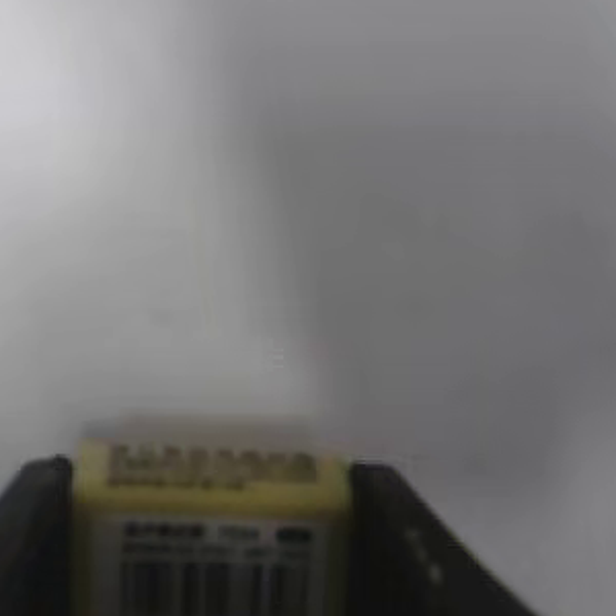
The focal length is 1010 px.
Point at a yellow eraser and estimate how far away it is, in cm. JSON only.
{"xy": [212, 559], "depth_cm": 10.9}
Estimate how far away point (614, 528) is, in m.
0.140
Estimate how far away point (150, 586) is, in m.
0.110
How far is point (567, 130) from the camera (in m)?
0.124
